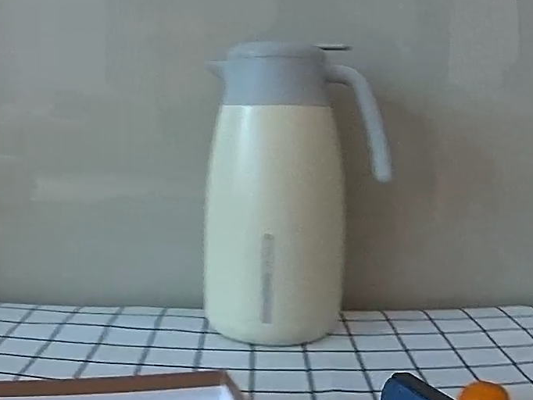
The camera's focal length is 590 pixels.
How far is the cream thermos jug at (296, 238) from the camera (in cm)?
53.1
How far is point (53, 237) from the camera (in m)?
0.656
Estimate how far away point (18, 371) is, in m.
0.472
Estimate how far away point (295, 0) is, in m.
0.584
